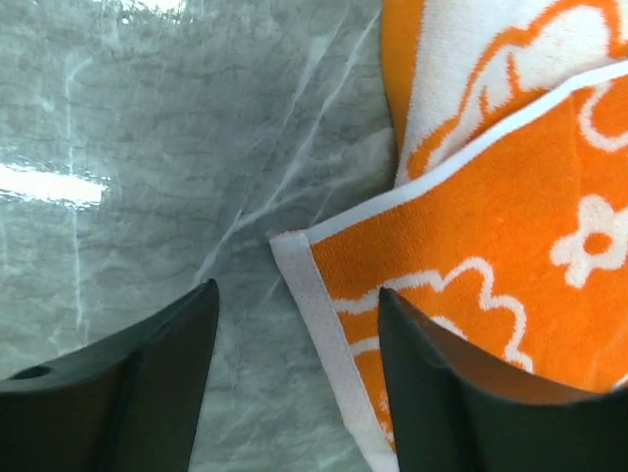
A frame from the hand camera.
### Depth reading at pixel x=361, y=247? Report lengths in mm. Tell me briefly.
Pixel x=361, y=247 has a depth from the camera of 182 mm.

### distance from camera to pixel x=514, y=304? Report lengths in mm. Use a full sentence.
From where the picture was taken, pixel x=514, y=304 is about 224 mm away.

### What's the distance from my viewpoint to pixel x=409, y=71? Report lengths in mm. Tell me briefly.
The depth at pixel x=409, y=71 is 162 mm.

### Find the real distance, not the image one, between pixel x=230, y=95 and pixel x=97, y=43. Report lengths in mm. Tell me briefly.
The distance of pixel x=230, y=95 from pixel x=97, y=43 is about 44 mm.

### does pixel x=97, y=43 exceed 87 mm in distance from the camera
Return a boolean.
true

